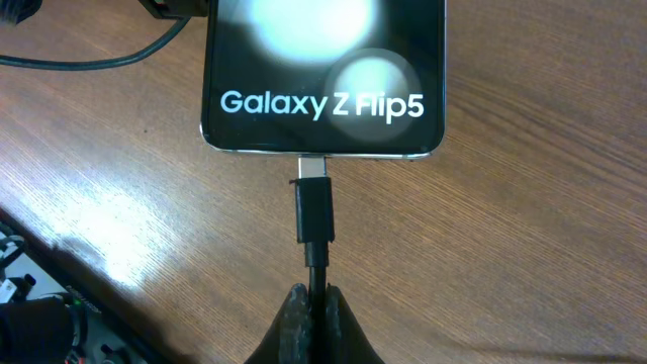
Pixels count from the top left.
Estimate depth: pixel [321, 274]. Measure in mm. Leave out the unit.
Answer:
92
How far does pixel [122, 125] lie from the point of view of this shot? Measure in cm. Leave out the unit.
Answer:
36.3
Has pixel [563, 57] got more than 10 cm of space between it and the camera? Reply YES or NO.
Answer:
YES
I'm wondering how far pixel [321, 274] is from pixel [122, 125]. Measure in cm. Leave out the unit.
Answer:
36.1
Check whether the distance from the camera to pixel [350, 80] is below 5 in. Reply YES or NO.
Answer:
YES
